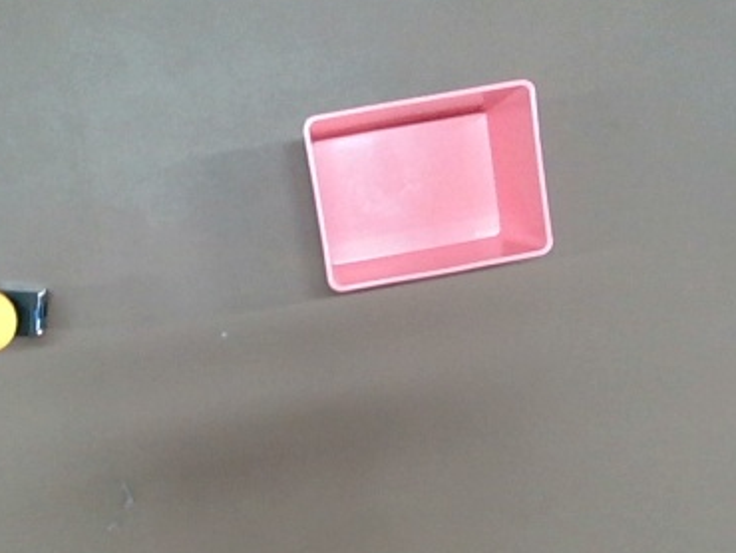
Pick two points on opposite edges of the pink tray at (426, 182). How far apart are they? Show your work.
Actual span ≈ 15.1 cm
Opposite edges: (317, 206), (542, 166)
Span in the image = √((542 - 317)² + (206 - 166)²) = 229 px
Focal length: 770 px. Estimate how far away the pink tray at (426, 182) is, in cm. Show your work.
Distance from the camera = focal length · actual span / span in the image = 770 · 15.1 / 229 = 50.8 cm
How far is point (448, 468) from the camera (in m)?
0.576
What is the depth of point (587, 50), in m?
0.533
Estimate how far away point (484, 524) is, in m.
0.584
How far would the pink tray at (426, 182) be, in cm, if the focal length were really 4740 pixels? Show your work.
Distance from the camera = focal length · actual span / span in the image = 4740 · 15.1 / 229 = 312.6 cm
